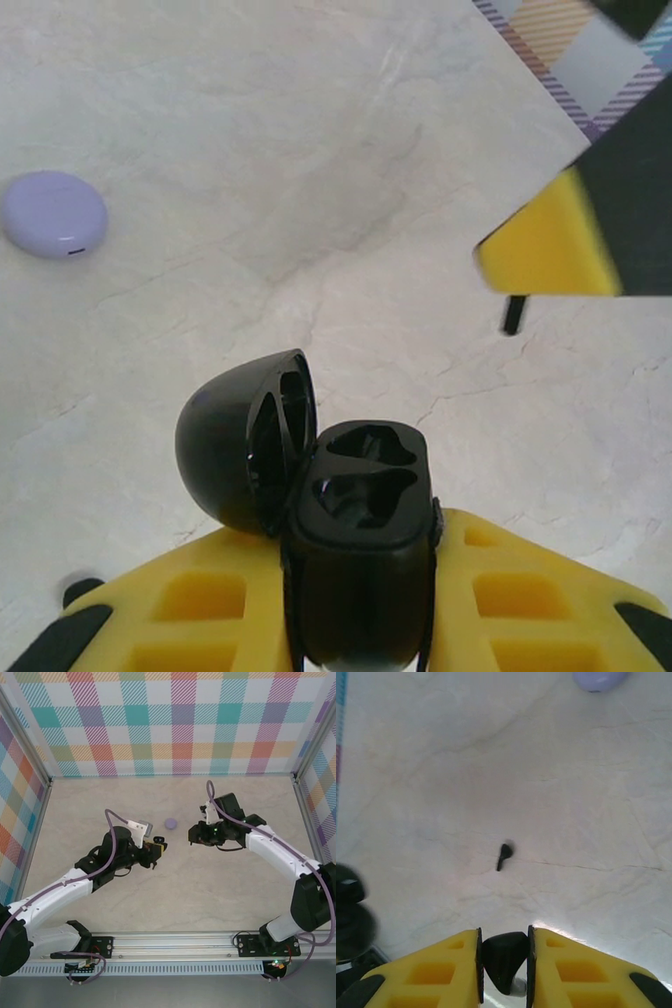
Distance from the lavender disc located at column 54, row 213 to the black charging case located at column 359, row 540? (in inches) Just the number. 11
Is the spot at column 599, row 530 nearer than 20in to the camera or not? Reply YES or NO. YES
The spot at column 373, row 229 is how far from the spot at column 435, row 276? (in inches) Just the number. 2
